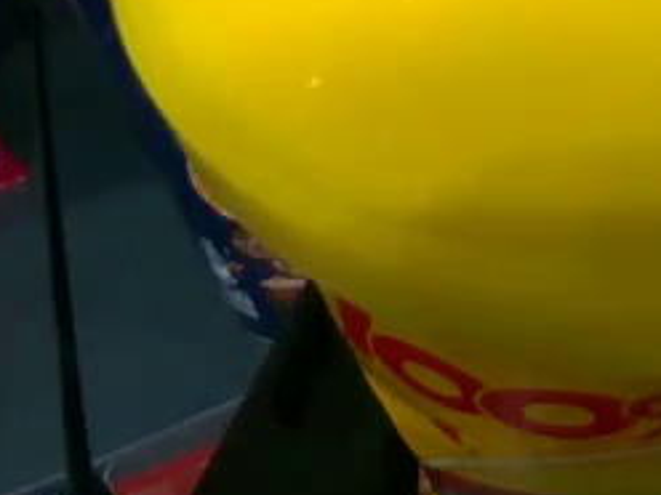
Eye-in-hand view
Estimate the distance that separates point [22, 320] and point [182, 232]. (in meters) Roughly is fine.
0.07
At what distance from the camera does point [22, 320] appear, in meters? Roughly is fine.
0.37
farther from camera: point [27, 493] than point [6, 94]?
nope
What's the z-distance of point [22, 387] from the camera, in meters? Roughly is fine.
0.35
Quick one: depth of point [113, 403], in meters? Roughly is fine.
0.33
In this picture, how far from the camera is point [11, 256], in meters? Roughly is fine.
0.40
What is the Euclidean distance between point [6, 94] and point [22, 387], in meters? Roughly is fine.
0.20
